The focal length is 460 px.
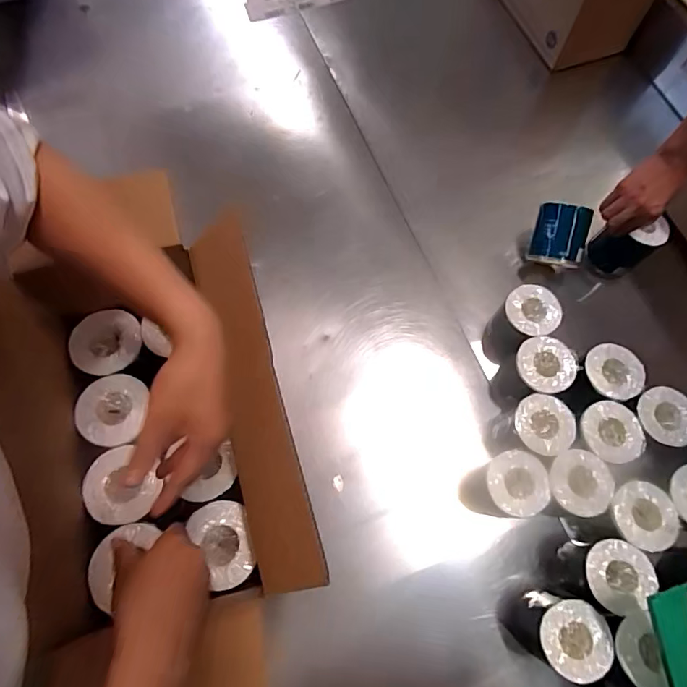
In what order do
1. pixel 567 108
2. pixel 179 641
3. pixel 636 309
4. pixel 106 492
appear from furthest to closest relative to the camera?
pixel 567 108 → pixel 636 309 → pixel 106 492 → pixel 179 641

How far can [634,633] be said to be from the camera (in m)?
0.592

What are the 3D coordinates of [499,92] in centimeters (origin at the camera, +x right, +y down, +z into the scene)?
(42.6, -68.5, 124.7)

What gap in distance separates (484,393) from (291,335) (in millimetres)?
371

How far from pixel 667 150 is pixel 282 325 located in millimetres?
693

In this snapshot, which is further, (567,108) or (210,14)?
(567,108)

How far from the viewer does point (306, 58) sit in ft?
3.479

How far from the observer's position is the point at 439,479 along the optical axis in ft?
2.563

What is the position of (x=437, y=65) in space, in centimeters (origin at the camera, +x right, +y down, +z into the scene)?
(25.2, -74.3, 122.0)

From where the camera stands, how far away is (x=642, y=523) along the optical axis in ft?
2.078

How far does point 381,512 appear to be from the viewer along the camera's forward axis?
0.749 meters

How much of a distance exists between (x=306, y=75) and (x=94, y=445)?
0.916m

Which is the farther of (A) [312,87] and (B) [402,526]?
(A) [312,87]

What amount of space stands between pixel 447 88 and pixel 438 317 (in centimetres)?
78.3

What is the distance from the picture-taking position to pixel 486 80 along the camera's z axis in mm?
1227

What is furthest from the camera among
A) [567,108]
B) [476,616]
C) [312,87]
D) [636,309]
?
[567,108]

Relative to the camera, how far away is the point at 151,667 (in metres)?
0.362

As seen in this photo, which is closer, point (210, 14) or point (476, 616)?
point (476, 616)

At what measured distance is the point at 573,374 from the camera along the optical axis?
0.712 metres

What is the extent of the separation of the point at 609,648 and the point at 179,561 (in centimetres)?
55.9

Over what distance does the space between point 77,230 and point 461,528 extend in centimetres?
70.6

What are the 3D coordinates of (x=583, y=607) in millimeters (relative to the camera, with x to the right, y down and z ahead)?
(322, 353, 612)

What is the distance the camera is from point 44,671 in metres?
0.423
